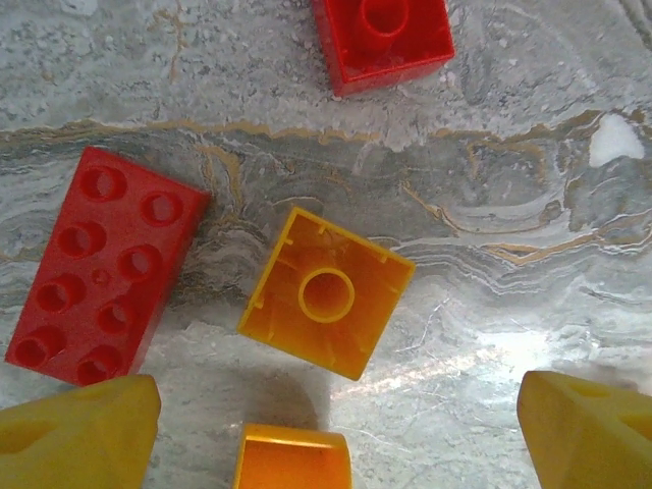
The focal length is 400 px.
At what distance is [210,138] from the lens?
0.124 meters

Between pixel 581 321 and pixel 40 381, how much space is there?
190 mm

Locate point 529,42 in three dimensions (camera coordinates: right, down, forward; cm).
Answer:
(6.6, -6.8, 13.2)

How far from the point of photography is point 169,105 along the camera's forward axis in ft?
0.399

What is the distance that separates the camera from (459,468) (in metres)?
0.152

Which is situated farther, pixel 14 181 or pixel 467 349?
pixel 467 349

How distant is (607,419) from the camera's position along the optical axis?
66 mm

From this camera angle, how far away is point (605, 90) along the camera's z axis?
5.43 inches

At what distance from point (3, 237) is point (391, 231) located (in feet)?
0.399

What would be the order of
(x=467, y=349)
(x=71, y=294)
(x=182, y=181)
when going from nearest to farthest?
1. (x=71, y=294)
2. (x=182, y=181)
3. (x=467, y=349)

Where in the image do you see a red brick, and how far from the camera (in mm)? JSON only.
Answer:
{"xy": [385, 39], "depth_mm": 104}

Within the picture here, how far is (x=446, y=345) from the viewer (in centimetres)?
14.4

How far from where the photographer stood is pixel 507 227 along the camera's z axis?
141 mm

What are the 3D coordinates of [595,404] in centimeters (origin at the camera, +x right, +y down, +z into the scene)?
(4.7, 2.9, 7.1)

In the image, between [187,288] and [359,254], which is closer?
[359,254]

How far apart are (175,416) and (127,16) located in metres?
0.127

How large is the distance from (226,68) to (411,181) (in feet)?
0.225

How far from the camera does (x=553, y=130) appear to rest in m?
0.138

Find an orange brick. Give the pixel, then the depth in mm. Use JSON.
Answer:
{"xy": [293, 458], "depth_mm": 115}
